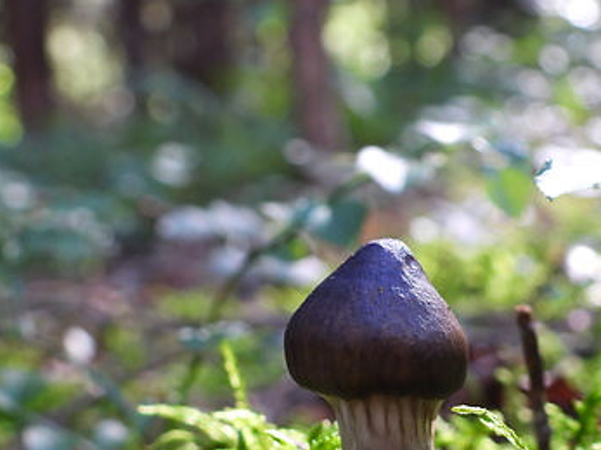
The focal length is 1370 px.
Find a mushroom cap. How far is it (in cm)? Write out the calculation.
Position in the image: (376, 331)
Edge pixels: (286, 326), (466, 338)
Span in pixels = √((466 - 286)² + (338 - 326)²) = 180 px
True span ≈ 2.8 cm
Depth = focal length × true span / span in pixels = 1370 × 2.8 / 180 = 21.3 cm
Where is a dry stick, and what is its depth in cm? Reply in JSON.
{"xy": [534, 381], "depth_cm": 27.6}
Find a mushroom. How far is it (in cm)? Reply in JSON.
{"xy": [394, 442], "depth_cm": 22.0}
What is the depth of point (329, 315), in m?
0.211
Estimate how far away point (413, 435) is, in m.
0.221
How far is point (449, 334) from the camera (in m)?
0.212
